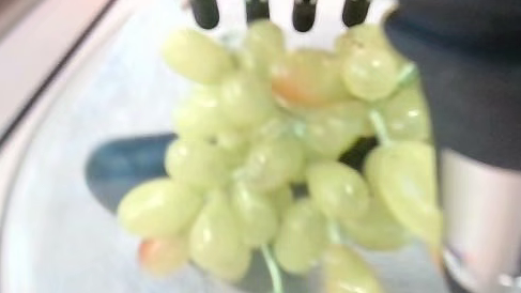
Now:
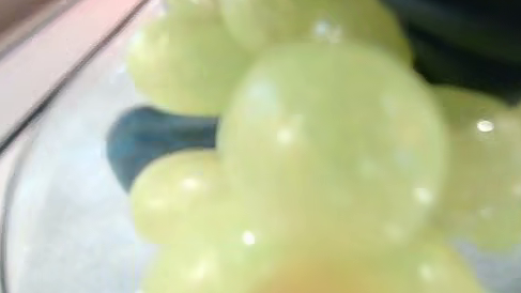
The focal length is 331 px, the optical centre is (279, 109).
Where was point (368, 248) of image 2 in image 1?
out of view
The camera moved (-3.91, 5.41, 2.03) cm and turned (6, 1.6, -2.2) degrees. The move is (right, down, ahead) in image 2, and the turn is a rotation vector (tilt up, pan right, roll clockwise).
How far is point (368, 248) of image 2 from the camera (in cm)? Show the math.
Same point in image 1: out of view, so can't triangulate
Depth by eye ≈ 5.8 cm
